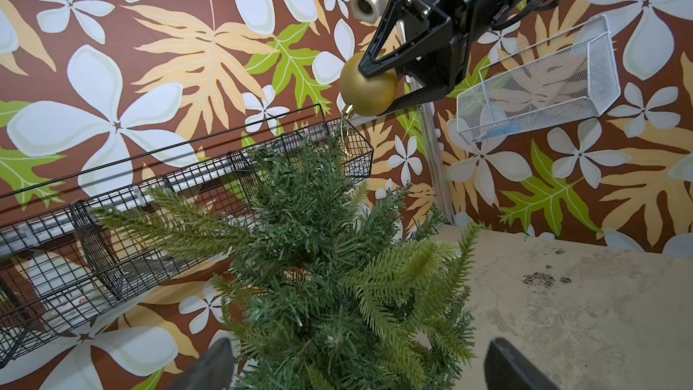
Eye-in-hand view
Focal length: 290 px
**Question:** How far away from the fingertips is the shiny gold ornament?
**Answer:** 21.8 cm.

